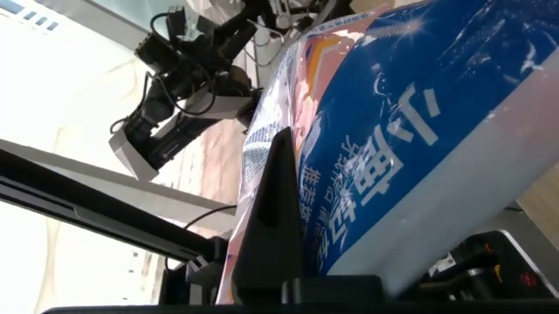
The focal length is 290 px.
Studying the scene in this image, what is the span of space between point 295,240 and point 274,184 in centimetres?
1.9

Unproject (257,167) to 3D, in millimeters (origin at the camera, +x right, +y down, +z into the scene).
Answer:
(-9, 6, 123)

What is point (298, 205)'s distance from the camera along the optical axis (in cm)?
8.1

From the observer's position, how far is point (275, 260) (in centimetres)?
7.2

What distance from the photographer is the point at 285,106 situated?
4.38 inches

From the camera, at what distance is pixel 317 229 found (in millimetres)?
78

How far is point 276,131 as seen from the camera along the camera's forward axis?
4.54 inches

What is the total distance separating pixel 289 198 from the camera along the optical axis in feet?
0.269

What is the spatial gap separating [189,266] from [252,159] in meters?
0.393

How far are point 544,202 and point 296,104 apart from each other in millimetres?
390

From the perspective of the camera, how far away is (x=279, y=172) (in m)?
0.089

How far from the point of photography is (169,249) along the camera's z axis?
1.406 feet

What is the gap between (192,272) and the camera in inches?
17.71

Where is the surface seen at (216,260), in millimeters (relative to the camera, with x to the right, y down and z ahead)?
(-97, 164, 437)

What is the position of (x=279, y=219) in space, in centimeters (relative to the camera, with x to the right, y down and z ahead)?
(0.0, 1.8, 7.9)
